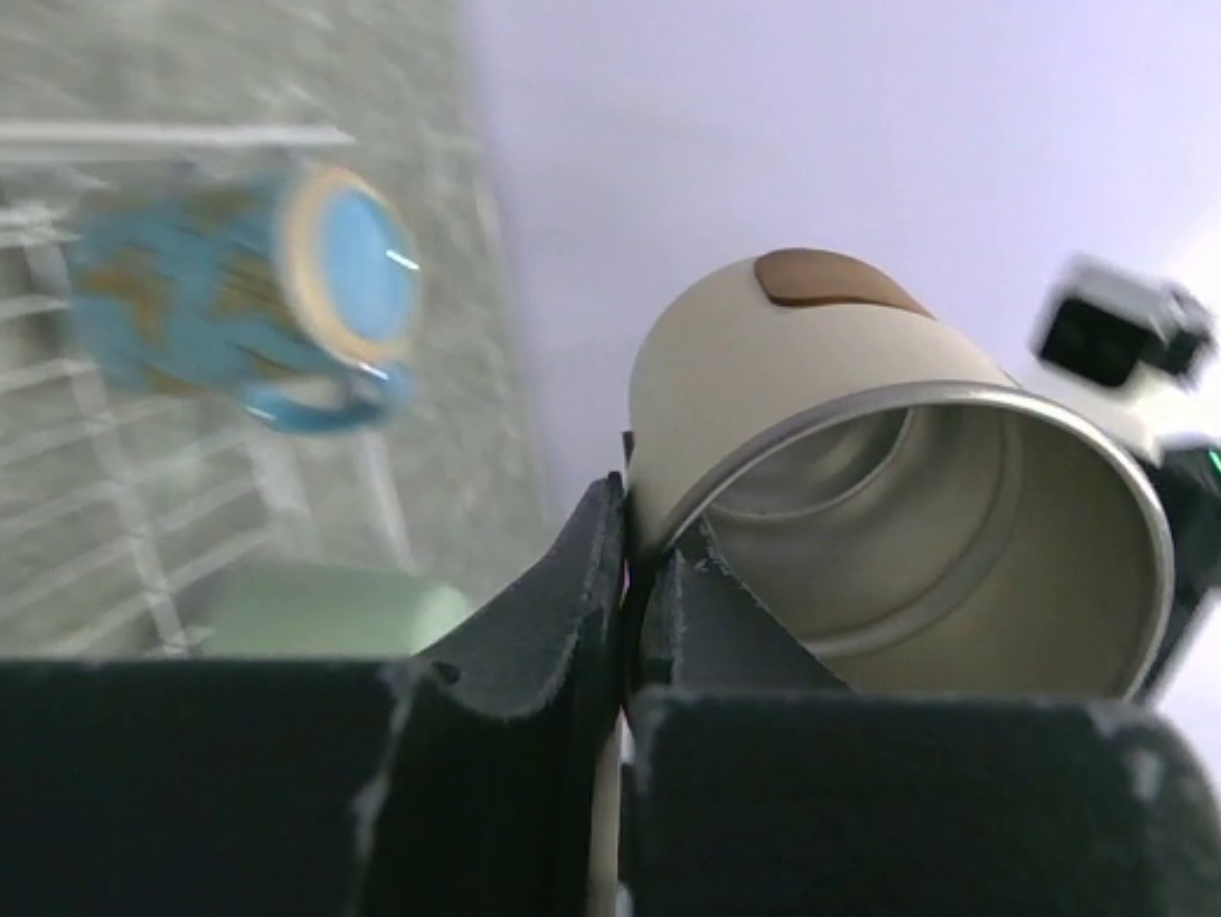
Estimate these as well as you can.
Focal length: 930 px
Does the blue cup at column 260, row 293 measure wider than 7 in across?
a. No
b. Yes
a. No

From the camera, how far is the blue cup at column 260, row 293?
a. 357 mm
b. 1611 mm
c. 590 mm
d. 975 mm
a. 357 mm

